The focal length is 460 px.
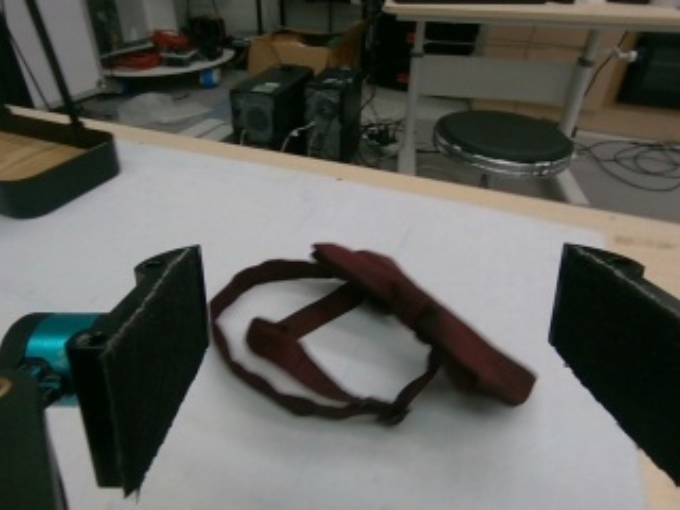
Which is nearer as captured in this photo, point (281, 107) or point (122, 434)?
point (122, 434)

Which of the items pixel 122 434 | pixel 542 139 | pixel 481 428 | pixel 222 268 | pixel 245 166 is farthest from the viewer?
pixel 542 139

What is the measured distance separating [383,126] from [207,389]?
209.6 cm

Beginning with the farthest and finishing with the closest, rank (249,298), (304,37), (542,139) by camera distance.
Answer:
1. (304,37)
2. (542,139)
3. (249,298)

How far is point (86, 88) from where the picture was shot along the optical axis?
233.2 cm

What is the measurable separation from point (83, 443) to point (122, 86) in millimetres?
3086

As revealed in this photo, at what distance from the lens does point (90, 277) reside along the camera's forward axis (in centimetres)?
26.9

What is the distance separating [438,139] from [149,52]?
94.21 inches

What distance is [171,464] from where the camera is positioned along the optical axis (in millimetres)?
177

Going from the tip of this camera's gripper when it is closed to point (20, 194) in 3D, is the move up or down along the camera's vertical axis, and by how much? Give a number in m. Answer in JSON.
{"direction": "up", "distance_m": 0.047}

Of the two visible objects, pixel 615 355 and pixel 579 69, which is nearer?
pixel 615 355

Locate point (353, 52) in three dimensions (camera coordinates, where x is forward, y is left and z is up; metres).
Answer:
(2.687, -0.080, 1.183)

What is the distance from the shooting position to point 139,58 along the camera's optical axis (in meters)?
2.745

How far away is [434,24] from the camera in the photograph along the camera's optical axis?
2.480 meters

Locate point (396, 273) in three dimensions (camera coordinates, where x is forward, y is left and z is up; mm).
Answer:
(232, -28, -9)

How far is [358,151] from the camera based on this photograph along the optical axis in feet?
6.697

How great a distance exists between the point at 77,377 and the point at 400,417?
0.148 meters

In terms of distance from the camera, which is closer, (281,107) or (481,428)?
(481,428)

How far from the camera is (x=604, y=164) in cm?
203.0

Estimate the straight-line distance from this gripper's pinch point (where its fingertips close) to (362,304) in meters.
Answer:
0.142

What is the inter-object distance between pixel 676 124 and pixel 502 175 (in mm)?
1755

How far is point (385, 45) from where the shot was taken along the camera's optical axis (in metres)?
2.725

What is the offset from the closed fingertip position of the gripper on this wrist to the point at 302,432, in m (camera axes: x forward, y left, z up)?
(0.078, 0.022, -0.067)

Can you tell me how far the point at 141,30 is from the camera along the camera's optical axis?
2.873 metres

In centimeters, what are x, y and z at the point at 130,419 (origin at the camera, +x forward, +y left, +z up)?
(6.9, 3.2, -2.5)

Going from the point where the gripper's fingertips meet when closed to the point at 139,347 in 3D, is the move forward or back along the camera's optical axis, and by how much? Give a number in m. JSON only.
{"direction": "back", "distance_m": 0.040}

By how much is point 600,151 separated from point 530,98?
59.3 cm
